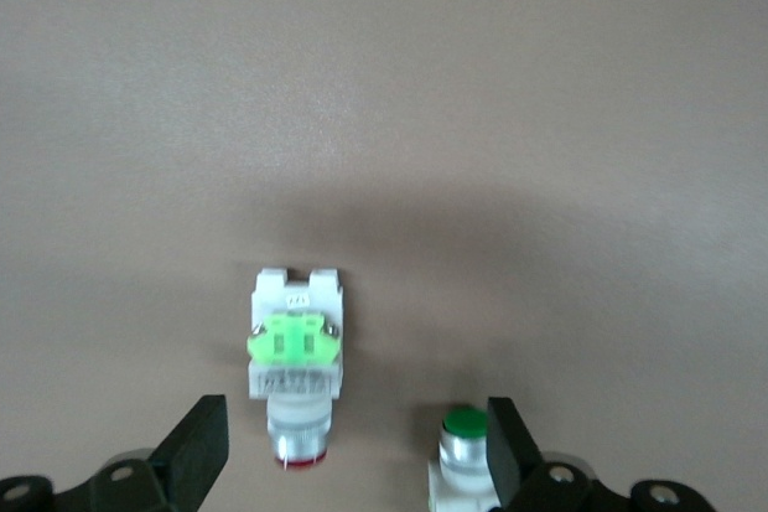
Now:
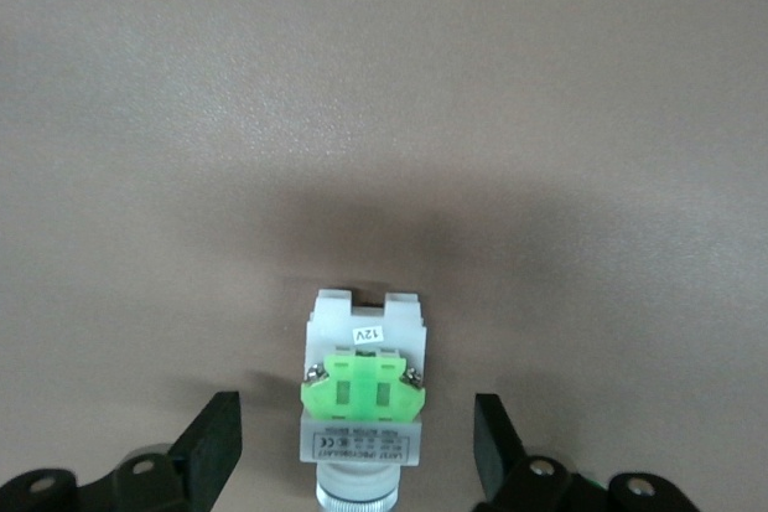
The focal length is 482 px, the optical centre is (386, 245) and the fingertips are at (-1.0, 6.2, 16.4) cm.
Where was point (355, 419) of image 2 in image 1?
[289, 363]
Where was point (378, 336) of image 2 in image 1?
[305, 301]
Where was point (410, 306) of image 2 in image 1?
[330, 279]
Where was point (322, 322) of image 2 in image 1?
[263, 292]
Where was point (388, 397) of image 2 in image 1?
[312, 346]
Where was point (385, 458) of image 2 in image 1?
[313, 392]
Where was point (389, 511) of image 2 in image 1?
[325, 435]
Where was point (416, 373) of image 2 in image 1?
[334, 328]
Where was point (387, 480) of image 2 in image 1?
[320, 411]
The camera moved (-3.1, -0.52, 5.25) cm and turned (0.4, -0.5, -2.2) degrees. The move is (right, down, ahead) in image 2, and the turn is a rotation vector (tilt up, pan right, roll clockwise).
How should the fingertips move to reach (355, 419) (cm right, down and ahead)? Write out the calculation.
Same point in image 1: (289, 363)
Lens distortion: small
Without the rotation = (289, 363) rotated by (-0.4, 0.5, 2.2) degrees = (289, 363)
Shift in x = 289 - 355 = -66 px
Pixels from centre = 289 - 386 = -97 px
Depth = (focal length · move right - pixels from centre · move ahead) / shift = (482 · (-3.1) - (-97) · 5.25) / (-66) = (-1494.2 - (-509.25)) / (-66) = -984.95 / (-66) = 14.9 cm
Right of the camera = (x - centre x) · depth / focal length = (355 - 386) · 14.9 / 482 = -1.0 cm
Down from the camera = (y - centre y) · depth / focal length = (419 - 245) · 14.9 / 482 = 5.4 cm
From the fingertips = (right, down, depth) - fingertips = (-1.0, 5.4, 14.9) - (-1.0, 6.2, 16.4) = (0.0, -0.8, -1.5) cm
Between the fingers? yes
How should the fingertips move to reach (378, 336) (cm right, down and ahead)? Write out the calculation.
Same point in image 1: (305, 301)
Lens distortion: small
Without the rotation = (305, 301) rotated by (-0.4, 0.5, 2.2) degrees = (307, 301)
Shift in x = 307 - 378 = -71 px
Pixels from centre = 307 - 386 = -79 px
Depth = (focal length · move right - pixels from centre · move ahead) / shift = (482 · (-3.1) - (-79) · 5.25) / (-71) = (-1494.2 - (-414.75)) / (-71) = -1079.45 / (-71) = 15.2 cm
Right of the camera = (x - centre x) · depth / focal length = (378 - 386) · 15.2 / 482 = -0.3 cm
Down from the camera = (y - centre y) · depth / focal length = (336 - 245) · 15.2 / 482 = 2.9 cm
From the fingertips = (right, down, depth) - fingertips = (-0.3, 2.9, 15.2) - (-1.0, 6.2, 16.4) = (0.7, -3.3, -1.2) cm
Between the fingers? no
